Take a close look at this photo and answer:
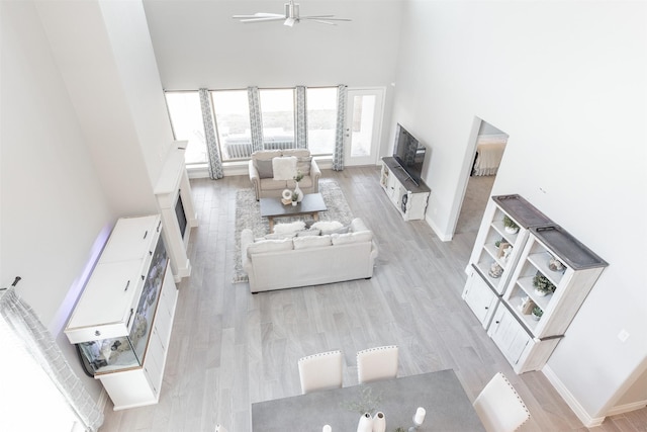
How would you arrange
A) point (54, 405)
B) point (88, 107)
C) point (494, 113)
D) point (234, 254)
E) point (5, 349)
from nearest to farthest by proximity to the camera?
point (5, 349) < point (54, 405) < point (88, 107) < point (494, 113) < point (234, 254)

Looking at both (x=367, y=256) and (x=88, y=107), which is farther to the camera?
(x=367, y=256)

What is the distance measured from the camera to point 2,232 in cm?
291

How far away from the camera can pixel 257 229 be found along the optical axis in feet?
24.1

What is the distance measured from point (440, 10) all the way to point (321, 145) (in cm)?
453

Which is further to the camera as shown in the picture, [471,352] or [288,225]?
[288,225]

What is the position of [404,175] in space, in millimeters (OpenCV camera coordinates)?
(1784, -886, 7816)

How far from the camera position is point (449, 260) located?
6559 mm

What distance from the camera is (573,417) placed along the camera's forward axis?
418 centimetres

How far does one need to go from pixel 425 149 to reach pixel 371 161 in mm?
2828

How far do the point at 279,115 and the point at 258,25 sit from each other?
2.85 m

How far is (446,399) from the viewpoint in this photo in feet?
11.0

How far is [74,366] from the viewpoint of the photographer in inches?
149

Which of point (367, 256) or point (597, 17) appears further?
point (367, 256)

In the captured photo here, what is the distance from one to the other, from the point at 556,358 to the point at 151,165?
596 centimetres

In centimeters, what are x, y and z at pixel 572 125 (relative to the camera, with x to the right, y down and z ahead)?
(282, -102, 404)

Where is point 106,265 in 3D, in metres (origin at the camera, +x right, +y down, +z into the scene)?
(-2.55, 0.58, 4.19)

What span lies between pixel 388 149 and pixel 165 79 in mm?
5742

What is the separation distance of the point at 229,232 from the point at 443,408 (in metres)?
5.20

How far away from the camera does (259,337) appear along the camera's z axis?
16.6ft

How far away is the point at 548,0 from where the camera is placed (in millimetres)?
4176

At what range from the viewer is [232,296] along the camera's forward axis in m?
5.72

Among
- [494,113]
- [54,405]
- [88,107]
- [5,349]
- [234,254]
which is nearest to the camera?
[5,349]
